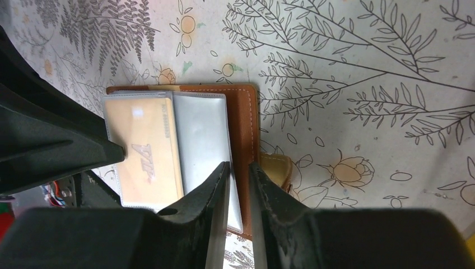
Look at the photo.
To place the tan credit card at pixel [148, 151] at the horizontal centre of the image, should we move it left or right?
right
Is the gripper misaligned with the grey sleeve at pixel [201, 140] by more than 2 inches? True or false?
false
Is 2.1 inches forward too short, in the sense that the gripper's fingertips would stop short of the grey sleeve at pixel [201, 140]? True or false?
false
